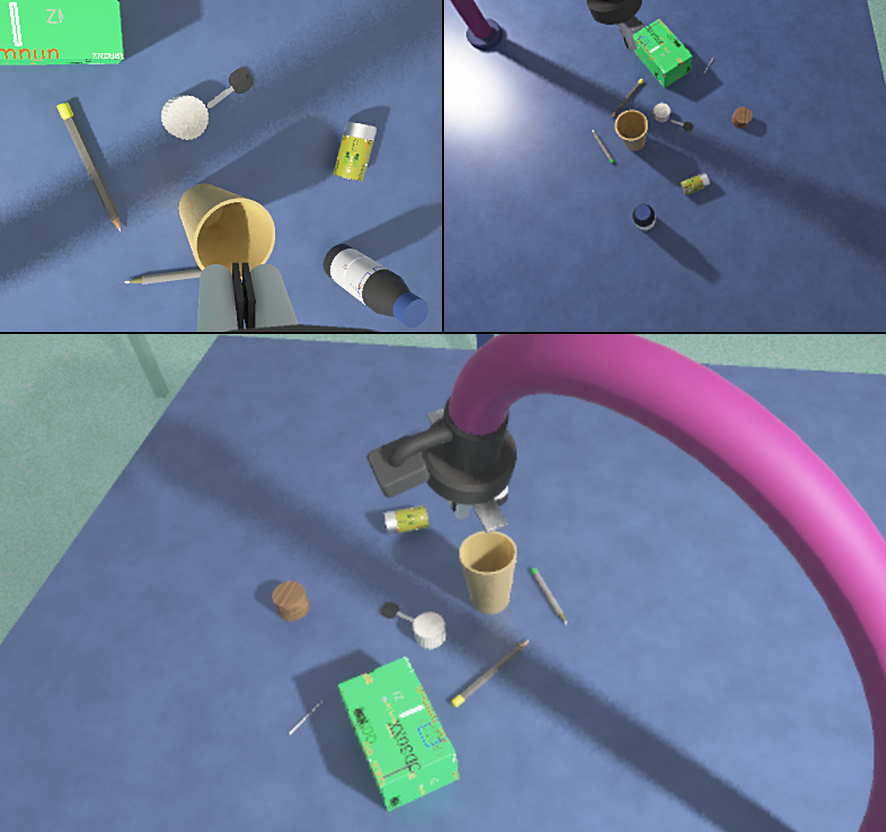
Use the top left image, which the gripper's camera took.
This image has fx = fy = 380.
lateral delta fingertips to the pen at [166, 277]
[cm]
Left 6 cm
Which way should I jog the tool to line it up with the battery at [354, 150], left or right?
Right
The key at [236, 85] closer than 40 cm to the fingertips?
Yes
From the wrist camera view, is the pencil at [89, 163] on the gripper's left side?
Yes
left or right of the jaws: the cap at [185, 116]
Left
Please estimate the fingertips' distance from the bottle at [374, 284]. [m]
0.31 m
